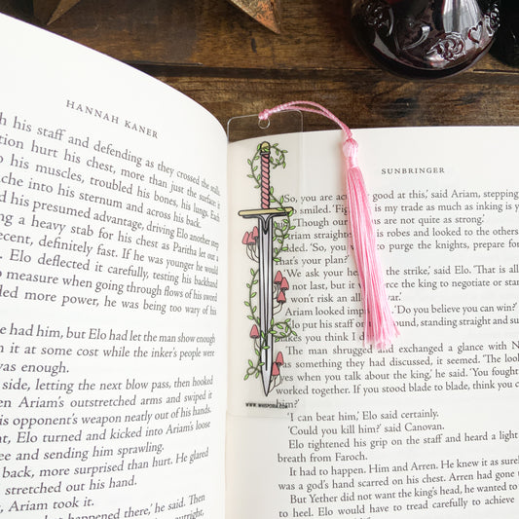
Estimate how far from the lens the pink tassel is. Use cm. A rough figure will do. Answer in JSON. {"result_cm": 31}
